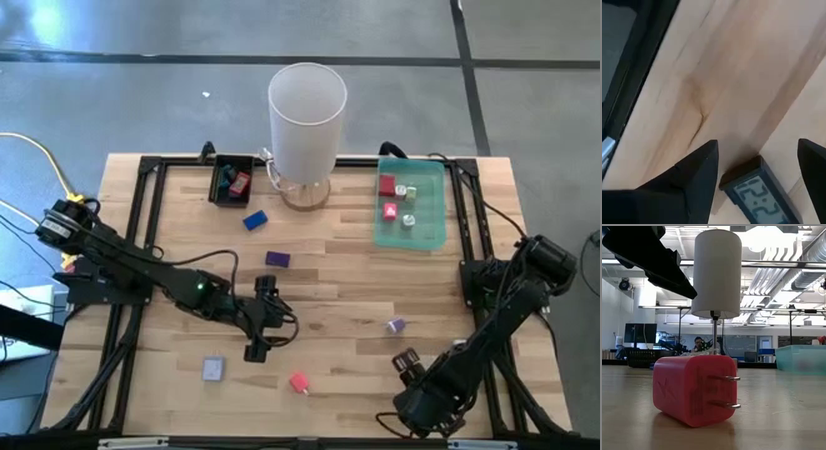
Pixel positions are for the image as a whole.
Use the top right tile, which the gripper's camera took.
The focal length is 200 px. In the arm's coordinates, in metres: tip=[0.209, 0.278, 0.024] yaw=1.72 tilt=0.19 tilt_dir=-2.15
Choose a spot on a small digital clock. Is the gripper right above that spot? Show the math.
Small digital clock: pixel (754, 198)
Where the gripper would land: (764, 129)
Gap right in the picture: about -0.005 m
Gap up in the picture: about -0.049 m
Picture right, in the arm's axes = (cos(yaw), sin(yaw)) = (cos(1.72), sin(1.72)) = (-0.149, 0.989)
Picture up, in the arm's axes = (-sin(yaw), cos(yaw)) = (-0.989, -0.149)
Move = gap right * picture right + gap up * picture up = -0.005 * (-0.149, 0.989) + (-0.049) * (-0.989, -0.149) = (0.049, 0.002) m
New position = tip + move = (0.209, 0.278) + (0.049, 0.002) = (0.258, 0.280) m
Distance to move = sqrt(0.049^2 + 0.002^2) = 0.049 m
Lined up (within 0.02 m)? 0.049 >= 0.02, so no
